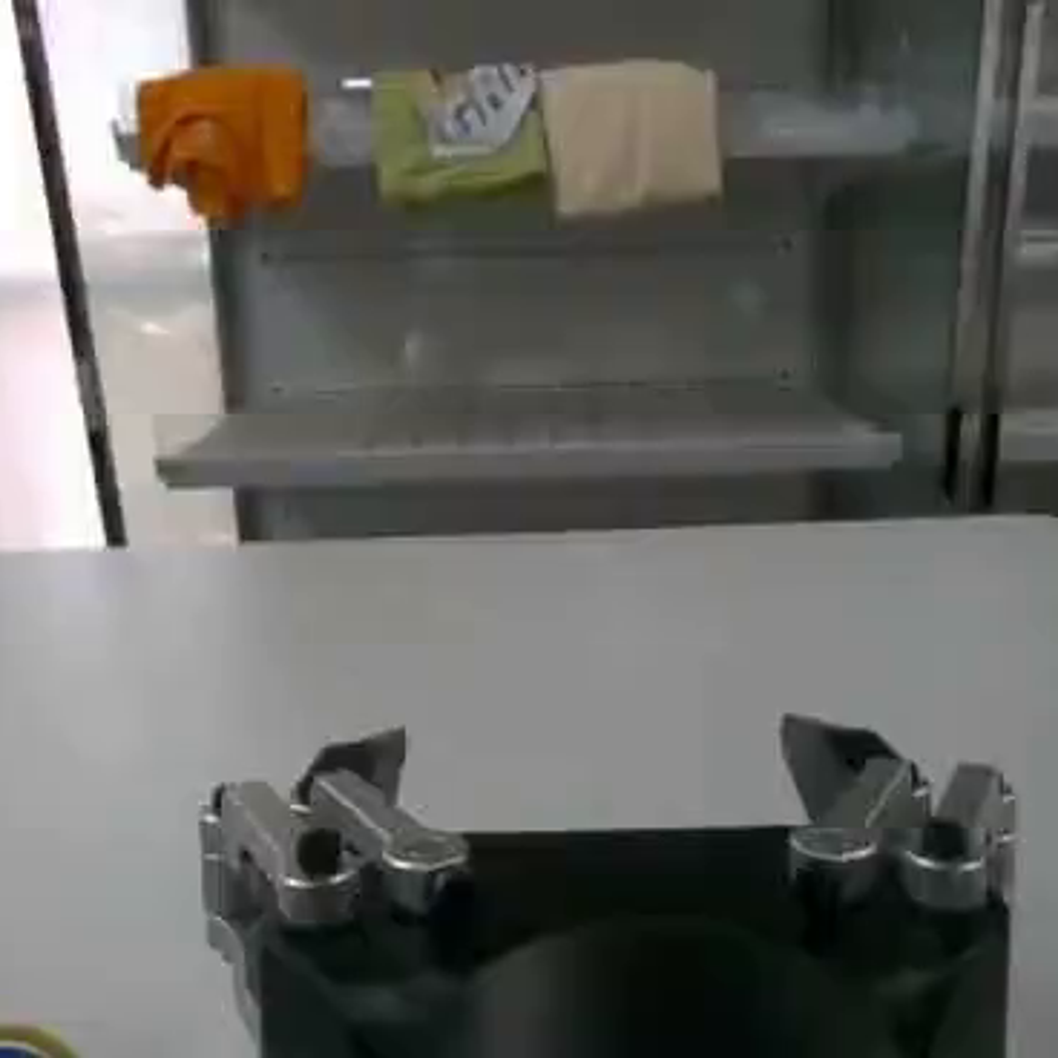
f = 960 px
> narrower than 0.42 metres, the cloth at (633,110)?
yes
> What is the depth value of the cloth at (633,110)? I need it in m. Round it.
1.05 metres
